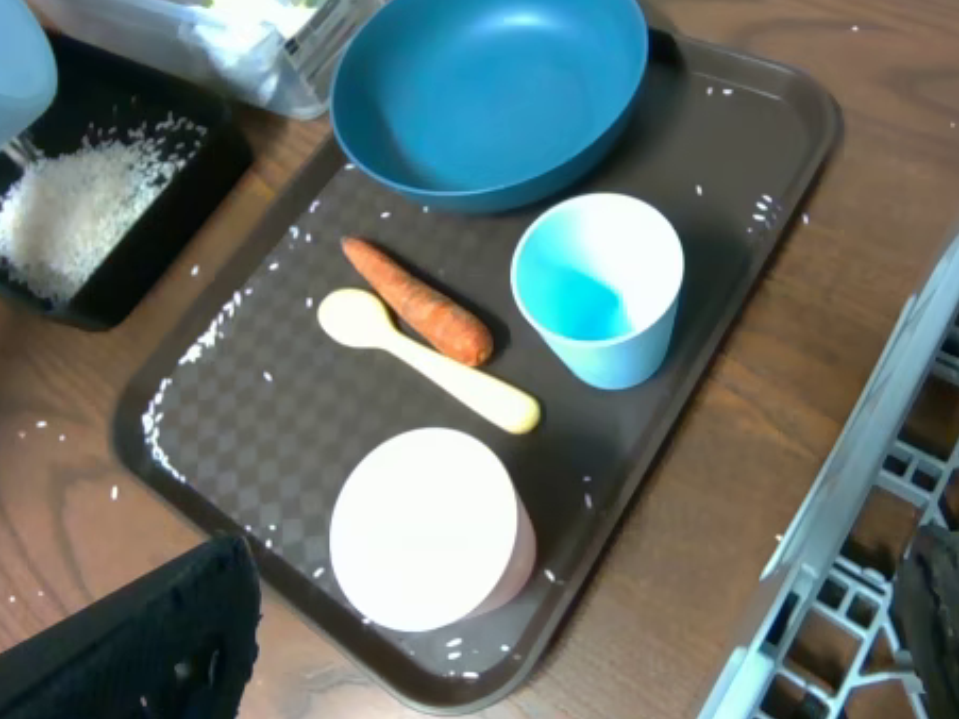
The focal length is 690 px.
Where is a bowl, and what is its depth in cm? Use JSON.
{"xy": [490, 75], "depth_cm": 47.3}
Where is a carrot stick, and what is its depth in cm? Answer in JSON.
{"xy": [447, 326], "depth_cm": 37.1}
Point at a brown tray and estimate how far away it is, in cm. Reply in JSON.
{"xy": [262, 437], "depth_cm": 39.2}
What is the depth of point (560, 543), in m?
0.337
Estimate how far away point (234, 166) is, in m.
0.477
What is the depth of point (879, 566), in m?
0.302
